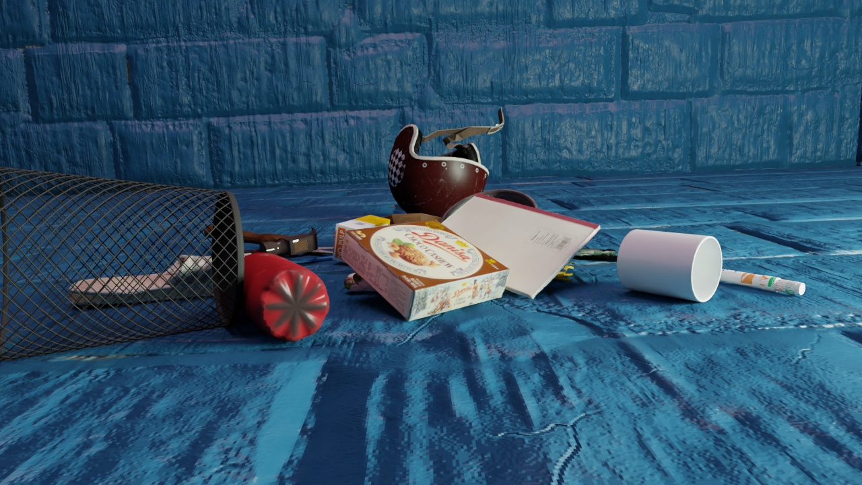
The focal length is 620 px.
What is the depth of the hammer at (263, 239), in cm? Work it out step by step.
Edge pixels: (204, 233), (316, 236)
Actual size parallel to the image plane ≈ 19.7 cm
Apparent size = √((316 - 204)² + (236 - 233)²) = 112 px
Distance = focal length · actual size / apparent size = 620 · 19.7 / 112 = 109.1 cm
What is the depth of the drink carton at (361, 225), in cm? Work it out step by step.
Edge pixels: (334, 260), (388, 218)
Actual size parallel to the image plane ≈ 11.2 cm
Apparent size = √((388 - 334)² + (260 - 218)²) = 68 px
Distance = focal length · actual size / apparent size = 620 · 11.2 / 68 = 102.1 cm
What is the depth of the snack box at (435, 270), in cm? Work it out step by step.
Edge pixels: (345, 235), (503, 291)
Actual size parallel to the image plane ≈ 20.0 cm
Apparent size = √((503 - 345)² + (291 - 235)²) = 168 px
Distance = focal length · actual size / apparent size = 620 · 20.0 / 168 = 73.8 cm
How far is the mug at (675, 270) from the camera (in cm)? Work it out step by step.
Edge pixels: (616, 258), (722, 269)
Actual size parallel to the image plane ≈ 12.5 cm
Apparent size = √((722 - 616)² + (269 - 258)²) = 107 px
Distance = focal length · actual size / apparent size = 620 · 12.5 / 107 = 72.4 cm
